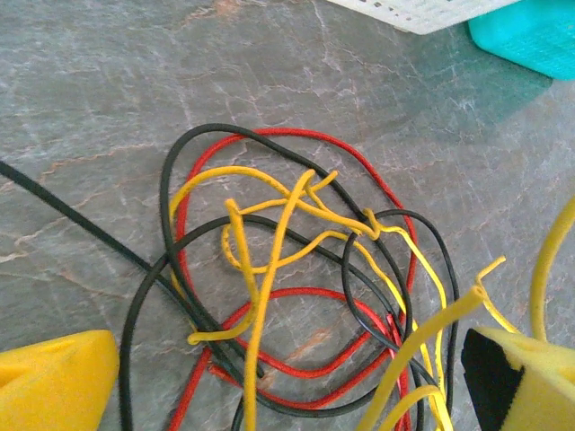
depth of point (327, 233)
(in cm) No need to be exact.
approximately 17 cm

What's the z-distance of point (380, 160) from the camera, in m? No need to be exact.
approximately 0.21 m

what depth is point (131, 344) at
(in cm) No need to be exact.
approximately 12 cm

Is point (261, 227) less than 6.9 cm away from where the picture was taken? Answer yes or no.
no

